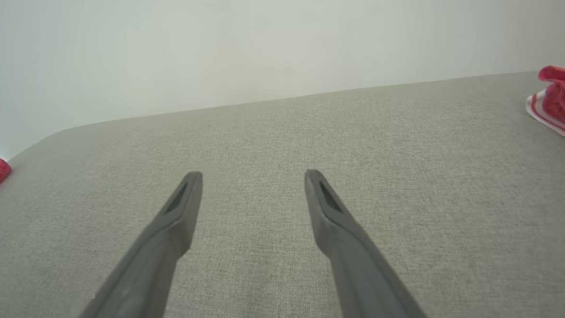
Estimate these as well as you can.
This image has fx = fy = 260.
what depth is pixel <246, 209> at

221 millimetres

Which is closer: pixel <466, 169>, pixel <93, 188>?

Pixel <466, 169>

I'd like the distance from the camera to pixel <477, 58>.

529 millimetres

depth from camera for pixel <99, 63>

627 millimetres

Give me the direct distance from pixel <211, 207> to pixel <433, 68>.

540 millimetres

